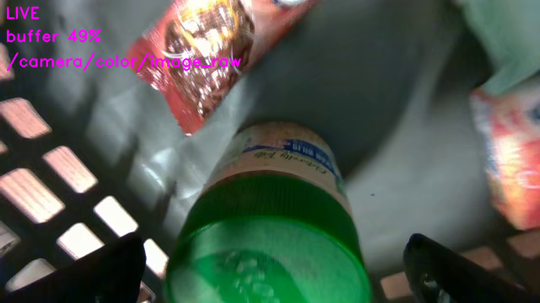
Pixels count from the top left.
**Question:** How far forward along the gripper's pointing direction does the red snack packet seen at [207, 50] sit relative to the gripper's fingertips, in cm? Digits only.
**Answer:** 5.8

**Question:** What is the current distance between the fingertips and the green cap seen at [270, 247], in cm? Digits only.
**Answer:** 2.1

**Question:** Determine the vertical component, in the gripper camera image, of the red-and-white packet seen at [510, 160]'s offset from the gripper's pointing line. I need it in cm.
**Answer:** 1.4 up

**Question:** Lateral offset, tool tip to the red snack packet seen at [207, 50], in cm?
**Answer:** 2.8 left

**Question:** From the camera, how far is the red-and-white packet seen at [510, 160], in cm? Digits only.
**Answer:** 12.5

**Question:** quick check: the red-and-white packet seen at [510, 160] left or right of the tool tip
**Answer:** right

